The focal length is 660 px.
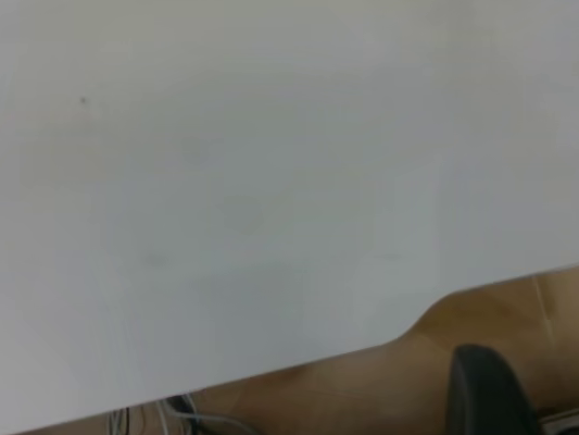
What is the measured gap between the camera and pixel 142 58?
532mm

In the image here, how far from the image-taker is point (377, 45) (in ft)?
1.737

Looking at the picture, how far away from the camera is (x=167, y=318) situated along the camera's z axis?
0.487 metres

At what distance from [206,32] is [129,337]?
0.803 ft

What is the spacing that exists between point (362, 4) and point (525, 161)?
0.178m

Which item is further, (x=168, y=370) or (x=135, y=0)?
(x=135, y=0)

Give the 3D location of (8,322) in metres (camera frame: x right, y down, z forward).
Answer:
(-0.204, 0.077, 0.489)

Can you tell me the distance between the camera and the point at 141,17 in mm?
539

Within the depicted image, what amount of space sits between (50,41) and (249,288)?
252 mm

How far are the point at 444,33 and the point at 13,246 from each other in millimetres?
368

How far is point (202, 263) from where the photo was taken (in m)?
0.495

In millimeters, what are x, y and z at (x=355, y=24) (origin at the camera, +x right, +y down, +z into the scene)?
(52, -153, 534)

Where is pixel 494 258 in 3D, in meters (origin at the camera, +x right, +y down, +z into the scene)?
(0.152, 0.030, 0.491)

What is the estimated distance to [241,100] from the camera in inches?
20.56

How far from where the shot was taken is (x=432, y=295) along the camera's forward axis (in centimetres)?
48.6

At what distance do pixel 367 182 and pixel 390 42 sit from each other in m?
0.115

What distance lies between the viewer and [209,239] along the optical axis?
499 mm

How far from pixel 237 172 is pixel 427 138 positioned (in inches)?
5.82

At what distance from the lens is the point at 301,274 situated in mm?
492
